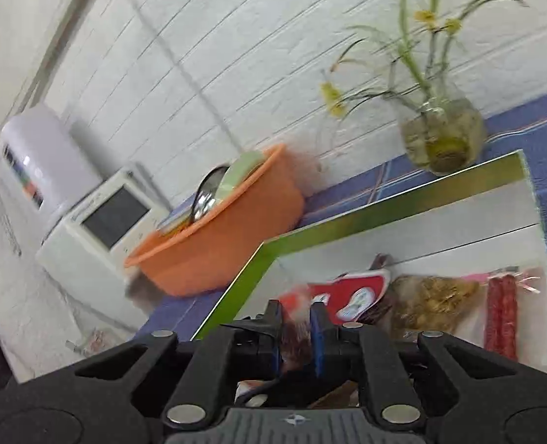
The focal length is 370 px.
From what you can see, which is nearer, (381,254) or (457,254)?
(457,254)

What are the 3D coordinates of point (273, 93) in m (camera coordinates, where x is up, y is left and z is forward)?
(0.221, 0.002, 0.606)

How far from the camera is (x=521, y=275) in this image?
195mm

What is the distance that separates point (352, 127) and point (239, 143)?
23.0cm

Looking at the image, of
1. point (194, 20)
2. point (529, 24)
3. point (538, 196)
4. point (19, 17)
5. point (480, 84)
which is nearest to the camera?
point (538, 196)

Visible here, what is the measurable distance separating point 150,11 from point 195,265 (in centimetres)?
49.5

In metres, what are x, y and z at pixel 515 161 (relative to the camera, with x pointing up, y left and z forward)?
(0.044, -0.173, 0.220)

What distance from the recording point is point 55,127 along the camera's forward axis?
0.778m

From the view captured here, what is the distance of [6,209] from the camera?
34.62 inches

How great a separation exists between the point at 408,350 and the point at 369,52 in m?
0.511

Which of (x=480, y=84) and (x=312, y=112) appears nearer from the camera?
(x=480, y=84)

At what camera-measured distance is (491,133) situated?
420 millimetres

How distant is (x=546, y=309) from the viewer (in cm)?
16.9

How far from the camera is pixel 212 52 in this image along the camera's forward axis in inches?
23.80

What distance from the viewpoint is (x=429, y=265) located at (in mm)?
294

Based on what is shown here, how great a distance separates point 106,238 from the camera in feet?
2.487

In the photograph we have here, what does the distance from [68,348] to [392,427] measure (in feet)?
4.065

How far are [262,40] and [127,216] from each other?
1.649 ft

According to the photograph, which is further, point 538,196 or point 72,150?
point 72,150

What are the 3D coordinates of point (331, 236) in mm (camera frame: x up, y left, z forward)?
(-14, -54, 344)

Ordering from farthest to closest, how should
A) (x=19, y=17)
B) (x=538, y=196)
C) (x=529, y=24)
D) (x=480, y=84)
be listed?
(x=19, y=17) > (x=480, y=84) > (x=529, y=24) > (x=538, y=196)

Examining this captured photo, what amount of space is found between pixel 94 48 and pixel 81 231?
42.0 centimetres

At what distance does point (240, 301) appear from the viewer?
13.96 inches
